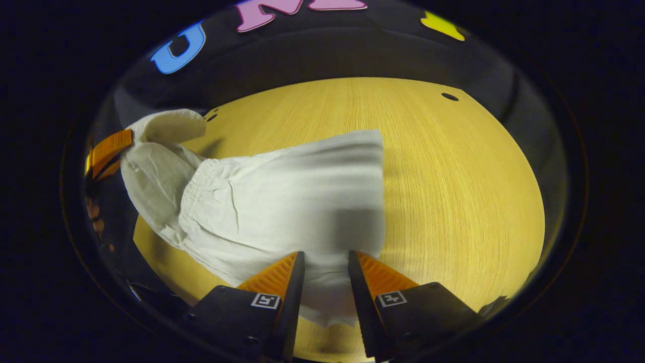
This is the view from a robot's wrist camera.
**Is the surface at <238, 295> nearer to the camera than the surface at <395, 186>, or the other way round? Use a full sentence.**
Of the surface at <395, 186> and the surface at <238, 295>, nearest the camera position is the surface at <238, 295>.

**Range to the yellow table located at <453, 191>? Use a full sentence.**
The camera sees the yellow table located at <453, 191> at a depth of 150 mm.

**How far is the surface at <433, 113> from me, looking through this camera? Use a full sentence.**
The range from the camera to the surface at <433, 113> is 231 mm.

